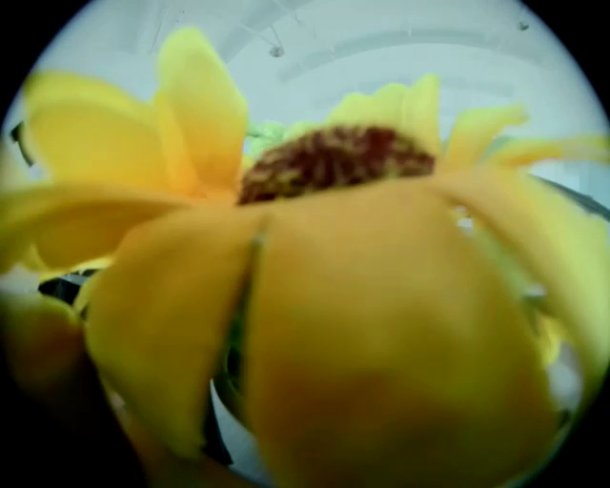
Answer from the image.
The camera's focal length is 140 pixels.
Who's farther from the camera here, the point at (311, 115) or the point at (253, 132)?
The point at (311, 115) is the more distant one.
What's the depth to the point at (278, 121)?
It's 2.49m away.
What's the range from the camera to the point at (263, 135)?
2.31m or so.
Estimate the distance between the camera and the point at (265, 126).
About 2.27m from the camera.
